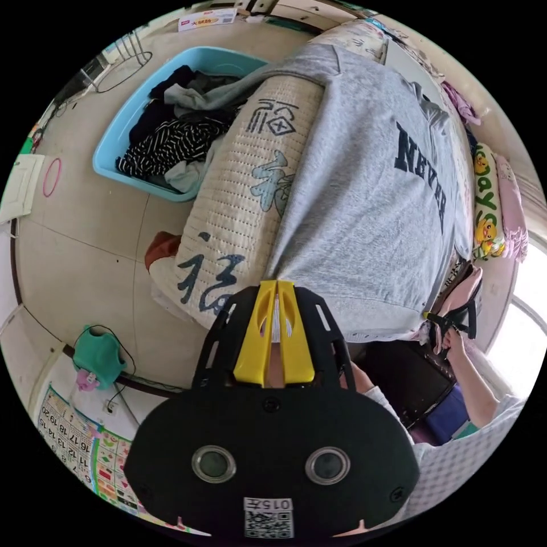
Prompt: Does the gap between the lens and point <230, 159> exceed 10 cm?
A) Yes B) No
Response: A

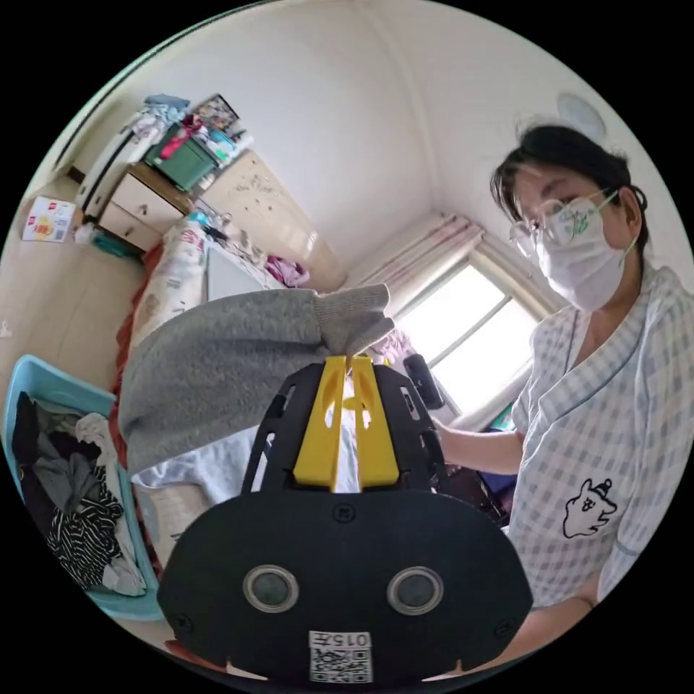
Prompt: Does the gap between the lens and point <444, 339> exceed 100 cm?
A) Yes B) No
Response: A

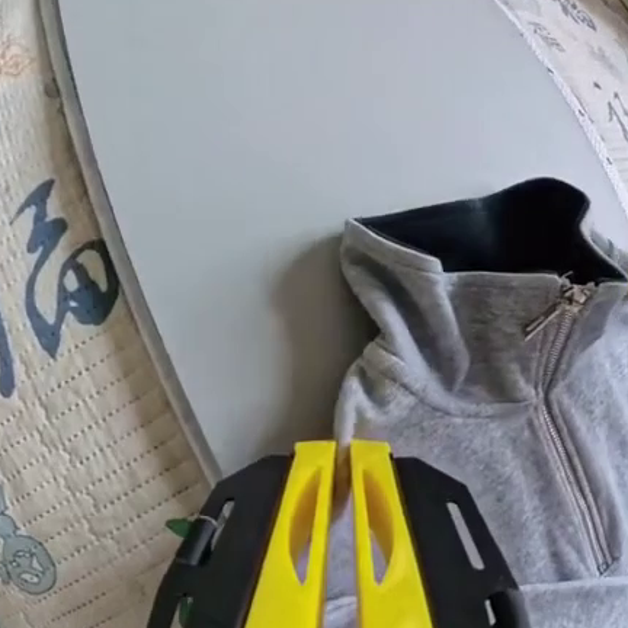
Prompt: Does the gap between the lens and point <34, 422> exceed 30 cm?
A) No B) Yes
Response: A

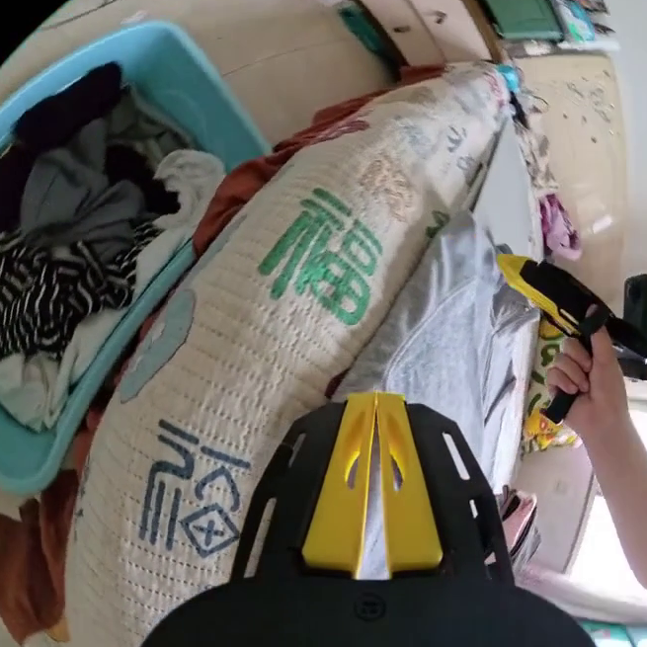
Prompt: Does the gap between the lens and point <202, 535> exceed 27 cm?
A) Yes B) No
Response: B

